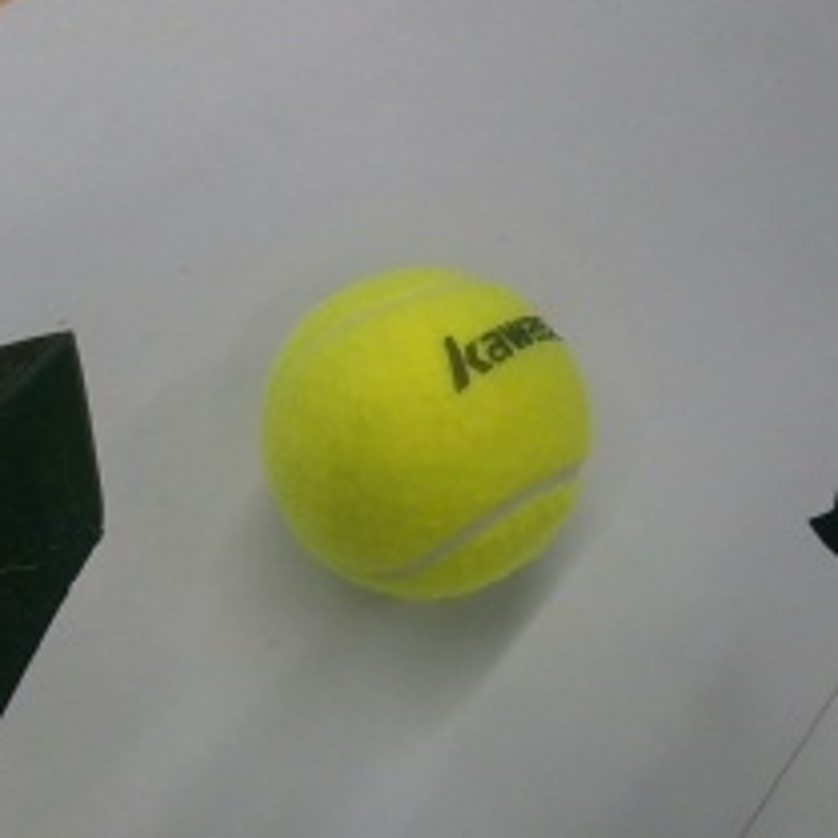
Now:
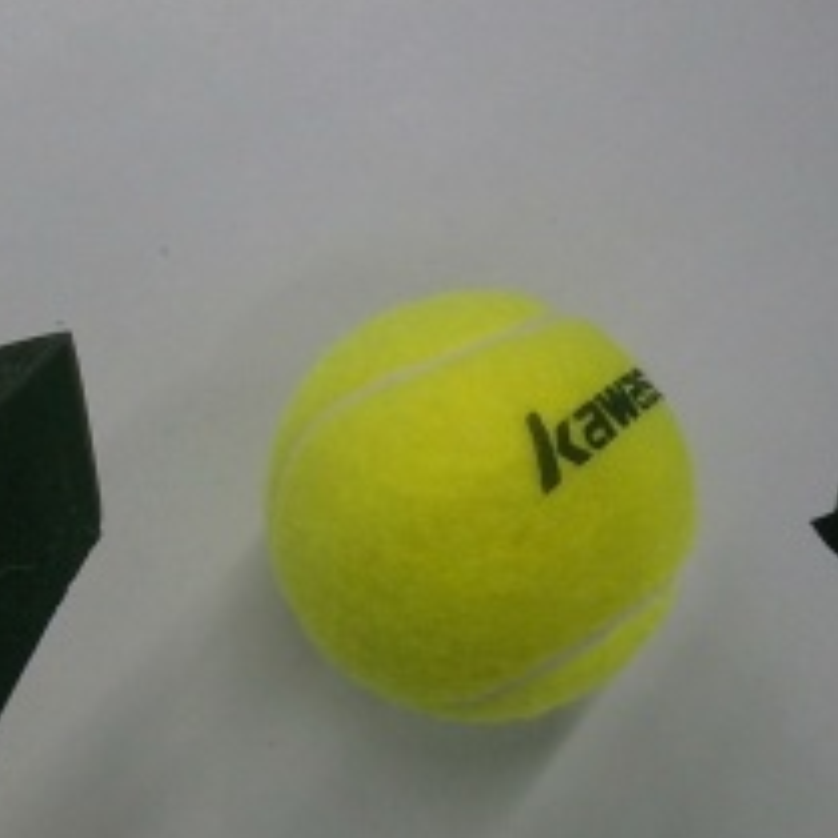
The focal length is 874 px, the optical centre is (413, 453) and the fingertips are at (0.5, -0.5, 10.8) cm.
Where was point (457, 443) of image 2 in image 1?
[393, 359]
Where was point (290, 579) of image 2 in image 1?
[277, 479]
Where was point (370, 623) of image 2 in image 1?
[334, 498]
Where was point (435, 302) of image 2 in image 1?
[384, 274]
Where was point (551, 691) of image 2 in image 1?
[478, 556]
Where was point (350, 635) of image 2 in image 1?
[321, 511]
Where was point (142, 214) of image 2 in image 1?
[164, 239]
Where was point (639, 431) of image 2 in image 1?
[533, 353]
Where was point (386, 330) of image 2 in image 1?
[347, 292]
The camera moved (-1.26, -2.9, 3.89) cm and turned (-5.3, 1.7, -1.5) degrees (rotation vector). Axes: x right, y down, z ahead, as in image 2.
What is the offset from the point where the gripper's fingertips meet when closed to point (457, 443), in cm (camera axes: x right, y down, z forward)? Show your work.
Match in image 1: (393, 359)
Lens distortion: small
Corrected for the turn = (393, 359) rotated by (5.3, -1.7, 1.5) degrees = (370, 275)
Shift in y = 275 − 443 = -168 px
Pixels from centre = 275 − 453 = -178 px
Depth = (focal length × move down − pixels from centre × move ahead) ÷ shift = (874 × (-2.9) − (-178) × 3.89) ÷ (-168) = (-2534.6 − (-692.42)) ÷ (-168) = -1842.18 ÷ (-168) = 11.0 cm
Right of the camera = (x − centre x) × depth ÷ focal length = (457 − 413) × 11.0 ÷ 874 = 0.6 cm
Down from the camera = (y − centre y) × depth ÷ focal length = (443 − 453) × 11.0 ÷ 874 = -0.1 cm
Offset = (right, down, depth) − fingertips = (0.6, -0.1, 11.0) − (0.5, -0.5, 10.8) = (0.1, 0.4, 0.2) cm
Would the fingertips close on that exact spot? yes
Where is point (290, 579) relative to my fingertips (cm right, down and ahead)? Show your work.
Match in image 1: (277, 479)
Lens distortion: small
Corrected for the turn = (277, 479) rotated by (5.3, -1.7, 1.5) degrees = (250, 394)
Shift in y = 394 − 579 = -185 px
Pixels from centre = 394 − 453 = -59 px
Depth = (focal length × move down − pixels from centre × move ahead) ÷ shift = (874 × (-2.9) − (-59) × 3.89) ÷ (-185) = (-2534.6 − (-229.51)) ÷ (-185) = -2305.09 ÷ (-185) = 12.5 cm
Right of the camera = (x − centre x) × depth ÷ focal length = (290 − 413) × 12.5 ÷ 874 = -1.8 cm
Down from the camera = (y − centre y) × depth ÷ focal length = (579 − 453) × 12.5 ÷ 874 = 1.8 cm
Offset = (right, down, depth) − fingertips = (-1.8, 1.8, 12.5) − (0.5, -0.5, 10.8) = (-2.3, 2.3, 1.7) cm
Would the fingertips close on that exact spot? no
